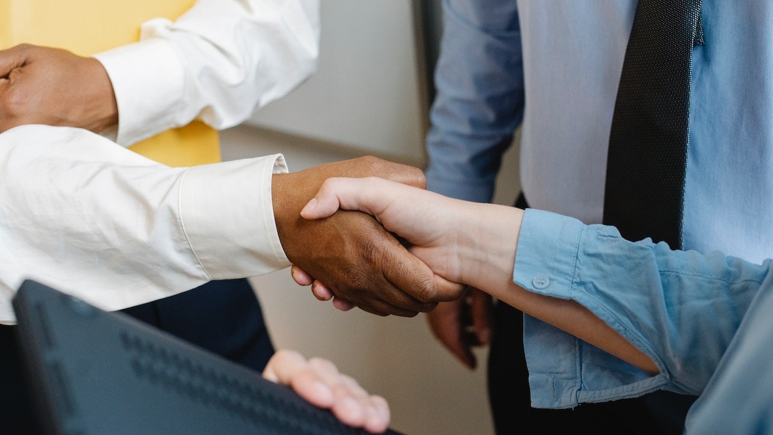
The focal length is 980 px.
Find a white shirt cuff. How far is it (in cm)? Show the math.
Position in the image: (234, 216)
Edge pixels: (226, 162), (241, 277)
Size in the image = sqrt((241 - 226)^2 + (277 - 162)^2) = 116 px
Real size ≈ 9.5 cm
Depth = focal length * real size / size in the image = 980 * 9.5 / 116 = 80.3 cm
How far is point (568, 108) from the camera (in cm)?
89.6
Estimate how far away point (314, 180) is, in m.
0.822
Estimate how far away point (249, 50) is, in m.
0.978
